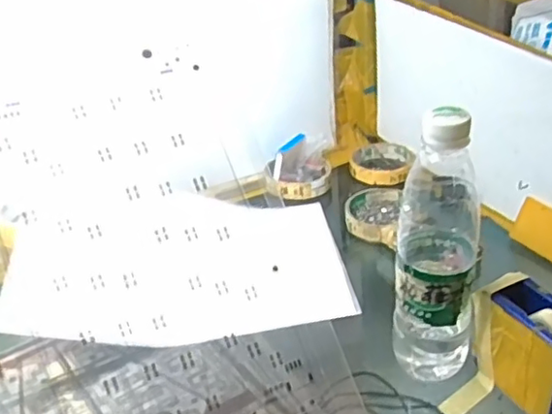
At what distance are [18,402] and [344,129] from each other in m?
0.557

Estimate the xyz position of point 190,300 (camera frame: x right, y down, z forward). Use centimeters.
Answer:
(-7.6, 8.9, 62.9)

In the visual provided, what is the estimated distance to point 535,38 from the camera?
0.708 meters

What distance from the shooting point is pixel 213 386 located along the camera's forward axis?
0.538m

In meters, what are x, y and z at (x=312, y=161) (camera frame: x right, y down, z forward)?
(0.052, -0.059, 0.848)

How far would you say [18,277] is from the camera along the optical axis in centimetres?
59.6

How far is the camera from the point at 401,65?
0.817 m

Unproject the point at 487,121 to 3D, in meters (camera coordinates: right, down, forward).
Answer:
(0.241, -0.098, 0.697)

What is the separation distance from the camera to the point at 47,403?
0.542 m

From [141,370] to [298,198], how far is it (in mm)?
311

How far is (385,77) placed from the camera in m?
0.858

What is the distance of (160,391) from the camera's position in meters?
0.540

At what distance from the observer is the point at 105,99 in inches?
11.84

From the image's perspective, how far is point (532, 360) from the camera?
1.468ft
